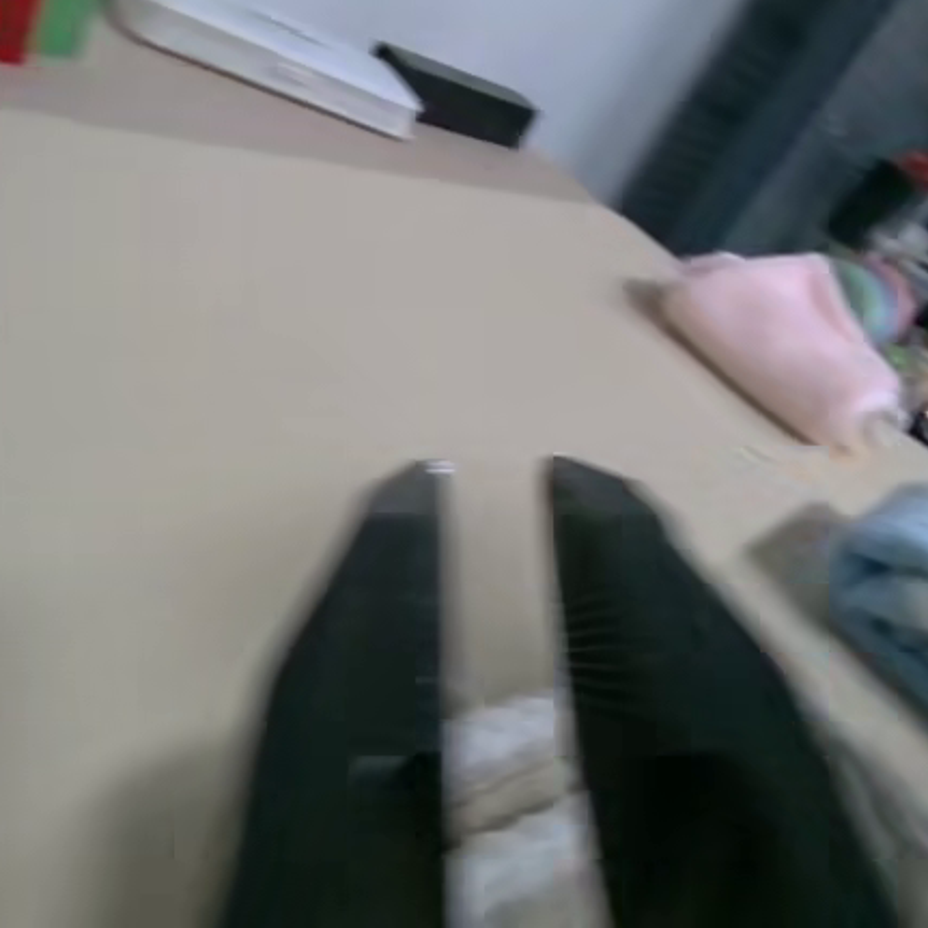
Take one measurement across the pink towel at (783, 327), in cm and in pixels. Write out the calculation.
Actual span: about 14.4 cm
Edges: (713, 257), (878, 421)
Span in pixels = sqrt((878 - 713)^2 + (421 - 257)^2) = 233 px
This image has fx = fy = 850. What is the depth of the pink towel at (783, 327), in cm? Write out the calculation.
Distance from the camera = focal length * actual span / span in pixels = 850 * 14.4 / 233 = 52.5 cm
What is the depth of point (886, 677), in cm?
31.7
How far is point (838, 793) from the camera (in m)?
0.062
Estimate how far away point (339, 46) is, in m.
0.588
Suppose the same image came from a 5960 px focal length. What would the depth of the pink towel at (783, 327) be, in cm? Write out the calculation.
Distance from the camera = focal length * actual span / span in pixels = 5960 * 14.4 / 233 = 368.3 cm
